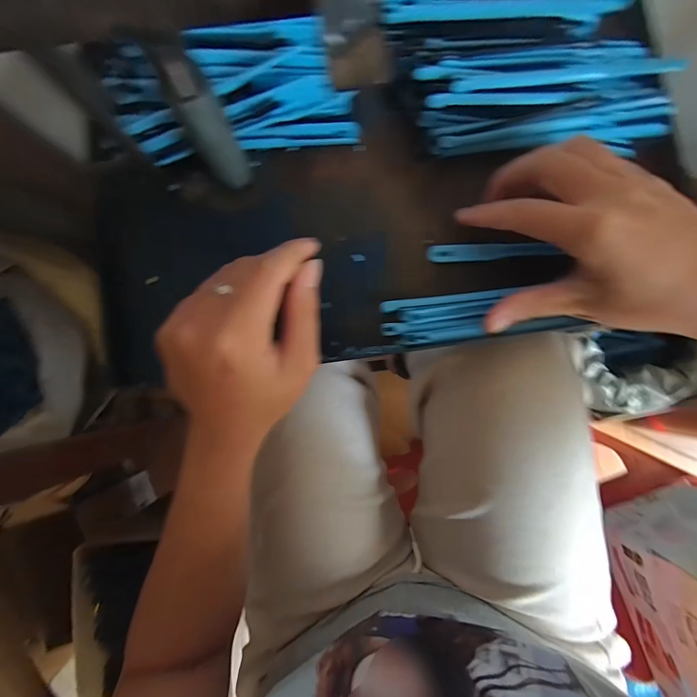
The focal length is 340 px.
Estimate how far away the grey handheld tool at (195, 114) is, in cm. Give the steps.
Opposite edges: (161, 43), (241, 188)
Actual span parallel to the image plane ~ 9.3 cm
Span in the image = sqrt((241 - 161)**2 + (188 - 43)**2) = 166 px
Depth = focal length * actual span / span in the image = 340 * 9.3 / 166 = 19.0 cm
